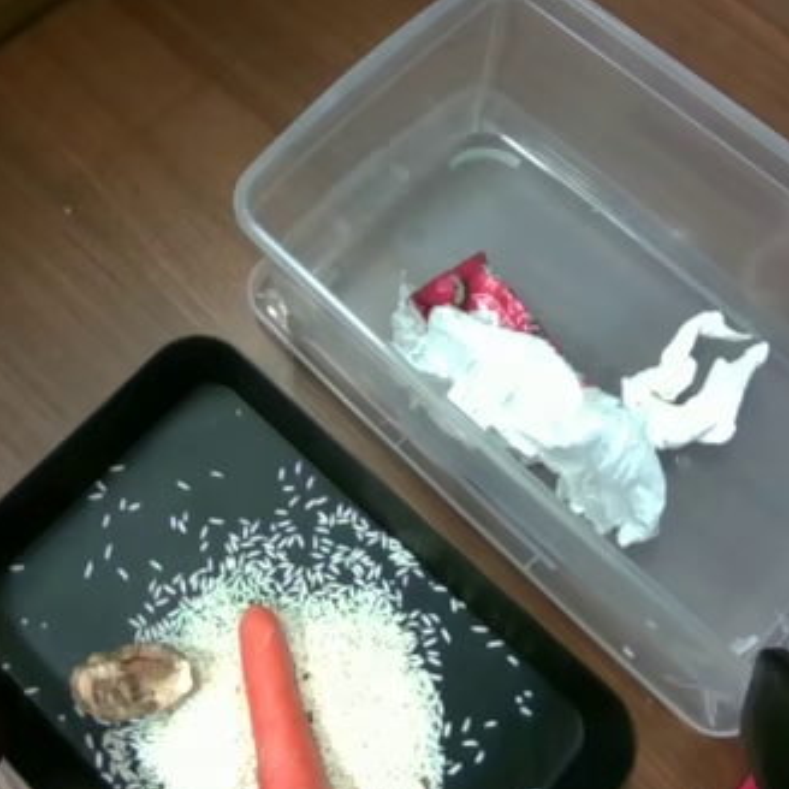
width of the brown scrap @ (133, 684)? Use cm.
3.0
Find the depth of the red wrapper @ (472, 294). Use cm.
39.3
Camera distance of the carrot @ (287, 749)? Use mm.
324
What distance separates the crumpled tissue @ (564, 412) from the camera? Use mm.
332
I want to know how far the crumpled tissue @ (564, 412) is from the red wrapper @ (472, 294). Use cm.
9.1
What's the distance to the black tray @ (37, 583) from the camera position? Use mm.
367
